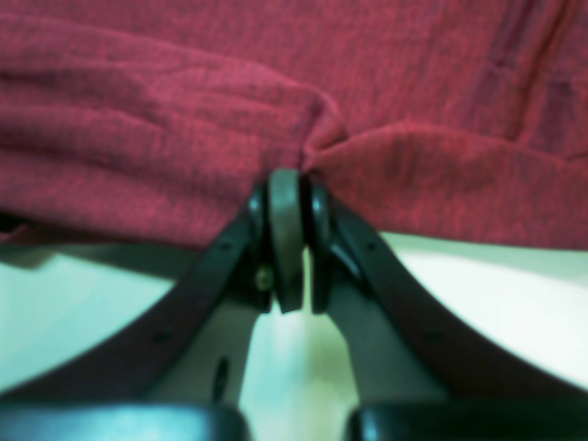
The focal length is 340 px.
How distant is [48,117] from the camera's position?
140 mm

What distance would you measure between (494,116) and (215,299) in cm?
13.6

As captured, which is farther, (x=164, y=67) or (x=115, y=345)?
(x=164, y=67)

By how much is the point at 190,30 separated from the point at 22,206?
0.108 m

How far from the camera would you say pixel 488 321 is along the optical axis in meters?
0.128

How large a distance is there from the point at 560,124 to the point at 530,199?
37mm

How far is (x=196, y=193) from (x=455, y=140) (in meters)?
0.101

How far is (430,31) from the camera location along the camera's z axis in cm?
15.6

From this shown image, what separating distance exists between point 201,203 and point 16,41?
114 millimetres

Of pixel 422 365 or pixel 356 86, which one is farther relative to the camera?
pixel 356 86

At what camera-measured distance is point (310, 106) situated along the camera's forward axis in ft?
0.439

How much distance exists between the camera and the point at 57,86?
0.148 metres

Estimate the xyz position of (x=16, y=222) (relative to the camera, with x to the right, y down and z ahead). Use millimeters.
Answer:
(-117, 1, 143)

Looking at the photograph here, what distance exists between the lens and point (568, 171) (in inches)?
4.84

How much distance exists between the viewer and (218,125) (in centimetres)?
13.4

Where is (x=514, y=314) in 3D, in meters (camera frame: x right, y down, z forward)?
(0.086, 0.037, 0.128)

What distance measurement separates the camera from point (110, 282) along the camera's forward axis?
147 millimetres

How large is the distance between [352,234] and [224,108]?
81mm

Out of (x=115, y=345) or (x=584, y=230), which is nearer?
(x=115, y=345)

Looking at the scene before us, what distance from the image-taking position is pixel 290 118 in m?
0.133

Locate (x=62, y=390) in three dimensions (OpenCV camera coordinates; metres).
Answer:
(-0.032, 0.024, 0.047)
